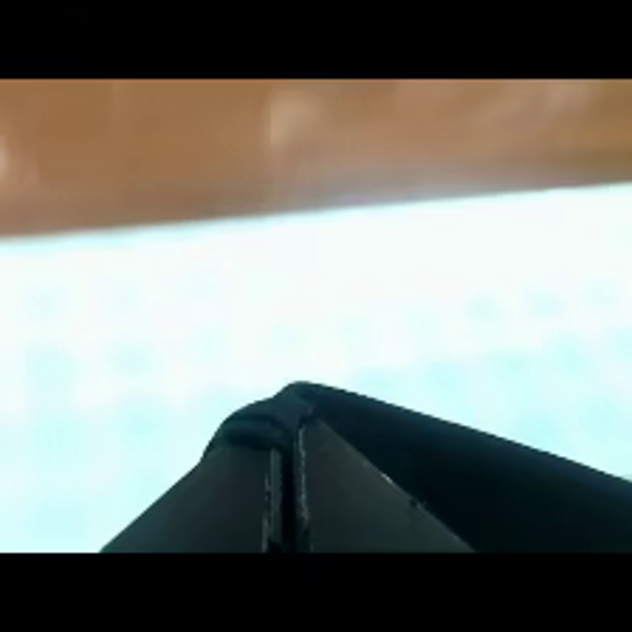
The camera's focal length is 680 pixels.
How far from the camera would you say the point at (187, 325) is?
That's 27.1 inches.
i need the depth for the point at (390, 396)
It's 26.9 inches away.
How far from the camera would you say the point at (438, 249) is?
Approximately 31.1 inches.
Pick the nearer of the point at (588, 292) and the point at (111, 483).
The point at (111, 483) is nearer.
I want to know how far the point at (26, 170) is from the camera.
It's about 28.5 inches away.
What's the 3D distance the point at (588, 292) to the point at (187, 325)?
Approximately 18.3 inches.
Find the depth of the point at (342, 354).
27.5 inches, roughly.
